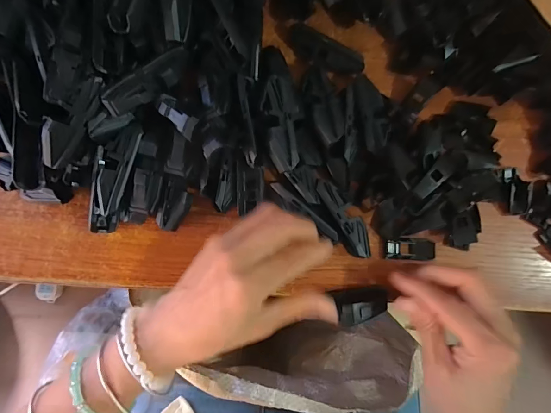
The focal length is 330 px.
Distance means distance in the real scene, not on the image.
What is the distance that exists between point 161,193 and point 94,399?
0.147 meters

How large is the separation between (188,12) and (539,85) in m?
0.297

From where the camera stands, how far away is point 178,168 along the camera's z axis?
0.243 meters

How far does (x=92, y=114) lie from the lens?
23.6cm

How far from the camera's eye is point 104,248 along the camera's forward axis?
27.0 cm

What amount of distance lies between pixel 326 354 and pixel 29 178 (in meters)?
0.365

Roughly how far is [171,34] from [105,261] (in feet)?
0.611

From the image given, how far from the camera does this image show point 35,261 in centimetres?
26.4

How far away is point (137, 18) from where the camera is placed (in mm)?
244

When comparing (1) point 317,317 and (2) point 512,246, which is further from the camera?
(2) point 512,246

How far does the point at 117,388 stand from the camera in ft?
0.698

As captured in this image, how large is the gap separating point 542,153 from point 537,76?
0.214 ft

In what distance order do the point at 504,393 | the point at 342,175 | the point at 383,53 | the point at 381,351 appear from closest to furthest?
1. the point at 504,393
2. the point at 342,175
3. the point at 383,53
4. the point at 381,351

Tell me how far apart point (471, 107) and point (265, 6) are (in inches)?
8.22

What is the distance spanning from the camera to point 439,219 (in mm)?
265

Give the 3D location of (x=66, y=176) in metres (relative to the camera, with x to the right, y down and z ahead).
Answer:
(-0.164, -0.023, 0.256)

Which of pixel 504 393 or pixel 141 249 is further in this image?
pixel 141 249

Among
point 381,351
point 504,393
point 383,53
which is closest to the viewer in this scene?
point 504,393

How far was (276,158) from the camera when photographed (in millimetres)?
246

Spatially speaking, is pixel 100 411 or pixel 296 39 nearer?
pixel 100 411

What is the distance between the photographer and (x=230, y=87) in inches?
9.87

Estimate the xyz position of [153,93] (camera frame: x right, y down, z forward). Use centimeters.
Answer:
(-8.9, -8.2, 23.6)

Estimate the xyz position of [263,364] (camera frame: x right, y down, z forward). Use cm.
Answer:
(-1.8, 23.8, 48.9)
